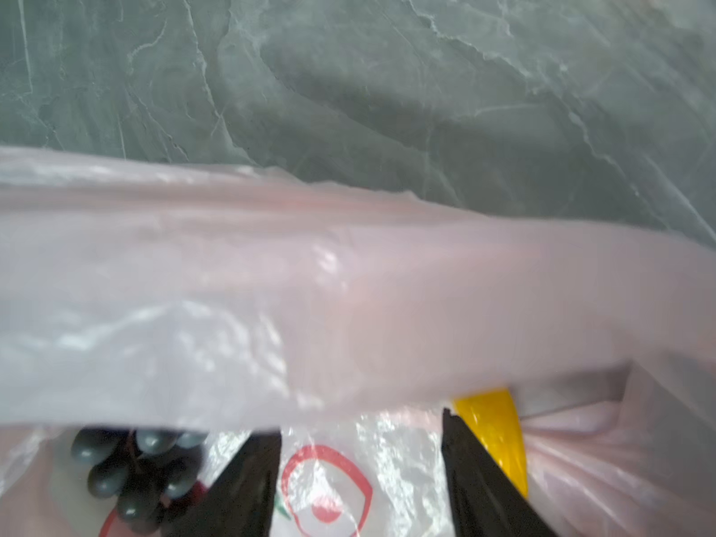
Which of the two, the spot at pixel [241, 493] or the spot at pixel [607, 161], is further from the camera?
spot at pixel [607, 161]
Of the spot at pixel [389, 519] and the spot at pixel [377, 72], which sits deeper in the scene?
spot at pixel [377, 72]
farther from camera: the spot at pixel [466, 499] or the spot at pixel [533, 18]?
spot at pixel [533, 18]
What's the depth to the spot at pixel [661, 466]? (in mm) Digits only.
156
